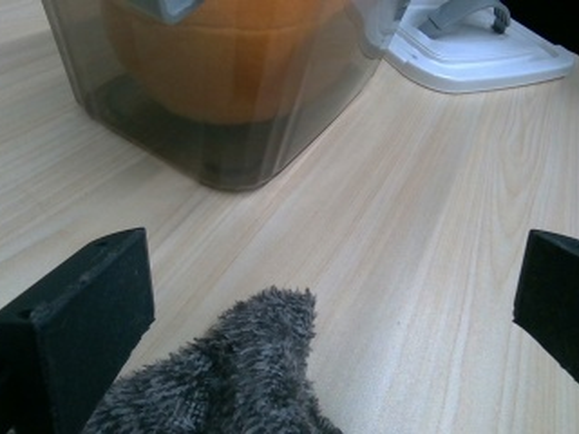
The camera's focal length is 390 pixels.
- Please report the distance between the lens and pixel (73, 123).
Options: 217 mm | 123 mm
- 217 mm
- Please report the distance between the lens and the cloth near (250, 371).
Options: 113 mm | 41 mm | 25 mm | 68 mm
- 113 mm
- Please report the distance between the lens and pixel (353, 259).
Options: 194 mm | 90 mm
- 194 mm
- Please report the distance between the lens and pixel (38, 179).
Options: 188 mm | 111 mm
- 188 mm
